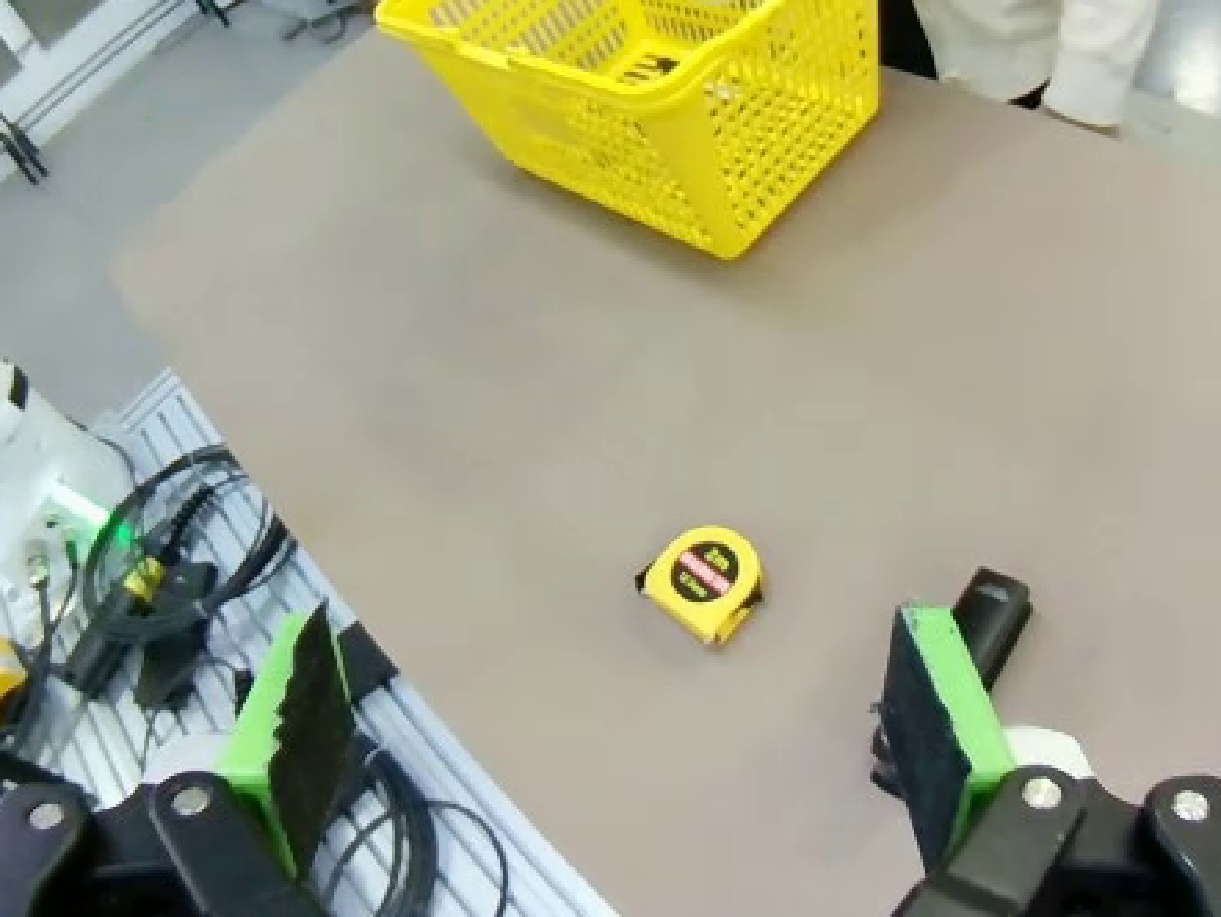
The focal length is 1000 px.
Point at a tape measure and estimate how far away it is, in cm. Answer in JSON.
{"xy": [703, 581], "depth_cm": 53.4}
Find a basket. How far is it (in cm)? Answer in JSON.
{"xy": [653, 31], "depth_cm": 91.4}
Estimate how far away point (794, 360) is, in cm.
63.7
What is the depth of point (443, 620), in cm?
60.3
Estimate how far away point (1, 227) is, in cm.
360.1
